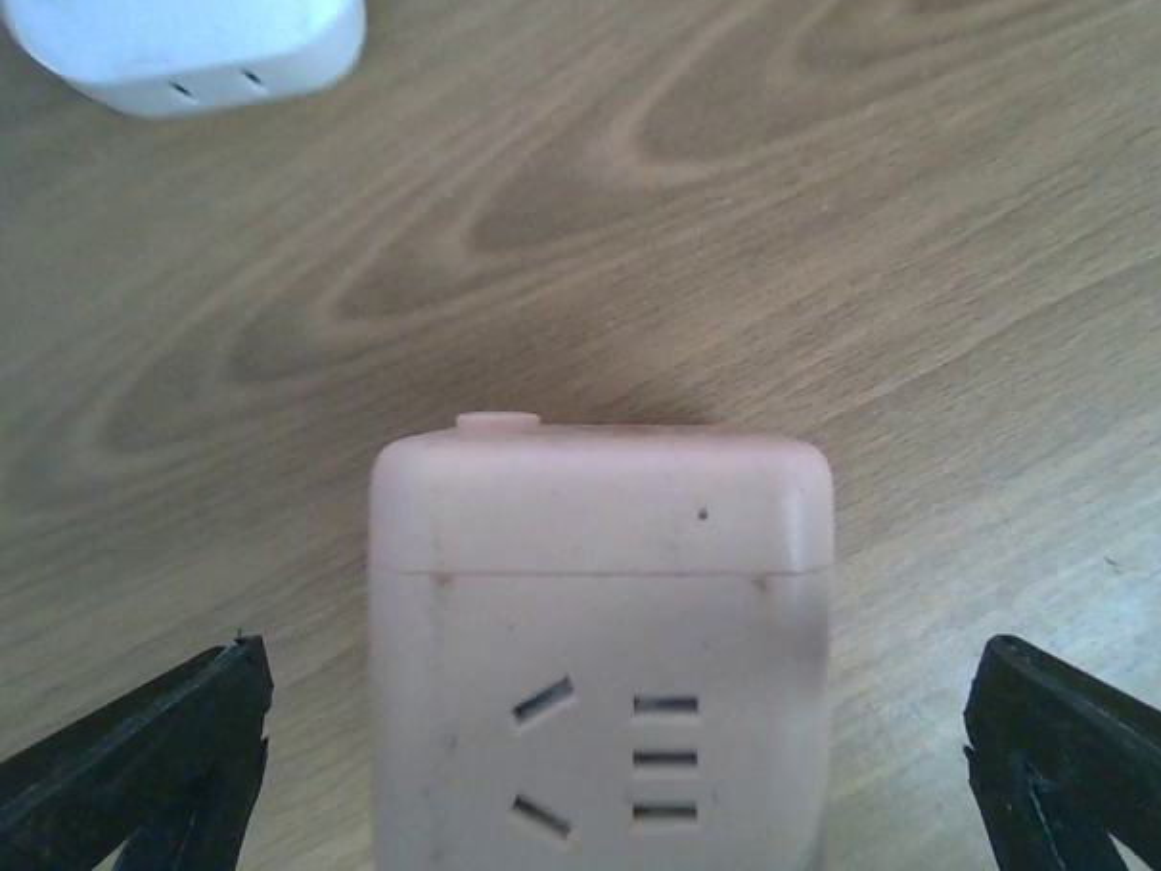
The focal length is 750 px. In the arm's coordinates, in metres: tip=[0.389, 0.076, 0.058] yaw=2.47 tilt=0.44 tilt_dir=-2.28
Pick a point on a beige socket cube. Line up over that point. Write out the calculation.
Beige socket cube: pixel (602, 598)
Where the gripper would land: (616, 688)
Offset right in the image ≈ -0.001 m
Offset up in the image ≈ 0.014 m
Image right, in the arm's axes = (cos(yaw), sin(yaw)) = (cos(2.47), sin(2.47)) = (-0.783, 0.622)
Image up, in the arm's axes = (-sin(yaw), cos(yaw)) = (-0.622, -0.783)
Move = offset right · image right + offset up · image up = -0.001 · (-0.783, 0.622) + 0.014 · (-0.622, -0.783) = (-0.008, -0.012) m
Target = tip + move = (0.389, 0.076) + (-0.008, -0.012) = (0.381, 0.064) m
Length of the move = √((-0.008)² + (-0.012)²) = 0.014 m
Lined up to begin with (within 0.02 m)? 0.014 < 0.02, so yes
